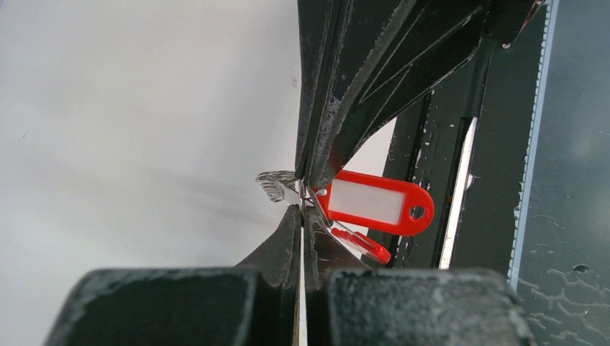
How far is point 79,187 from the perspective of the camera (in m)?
0.430

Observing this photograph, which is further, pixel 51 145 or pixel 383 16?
pixel 51 145

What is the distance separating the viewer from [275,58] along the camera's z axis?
43.9 cm

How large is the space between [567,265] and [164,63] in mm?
573

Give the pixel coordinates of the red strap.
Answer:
(374, 202)

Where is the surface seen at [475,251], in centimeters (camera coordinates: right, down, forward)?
(18.7, 8.6, 34.0)

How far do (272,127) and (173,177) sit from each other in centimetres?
14.9

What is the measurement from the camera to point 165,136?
1.414 feet

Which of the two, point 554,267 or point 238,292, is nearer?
point 238,292

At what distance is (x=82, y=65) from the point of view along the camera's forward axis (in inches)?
18.96

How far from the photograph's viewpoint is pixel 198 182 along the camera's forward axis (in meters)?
0.407

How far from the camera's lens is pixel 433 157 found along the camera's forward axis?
1.222 ft

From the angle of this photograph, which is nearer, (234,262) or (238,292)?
(238,292)

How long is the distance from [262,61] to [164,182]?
0.215 metres

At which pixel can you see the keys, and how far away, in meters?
(278, 184), 0.157 meters

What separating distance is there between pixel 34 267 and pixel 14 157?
0.171m

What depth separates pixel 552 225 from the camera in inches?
13.20

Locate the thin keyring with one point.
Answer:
[302, 198]

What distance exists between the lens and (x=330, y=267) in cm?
7.8

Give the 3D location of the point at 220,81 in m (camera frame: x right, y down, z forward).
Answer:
(-0.123, -0.133, 0.441)
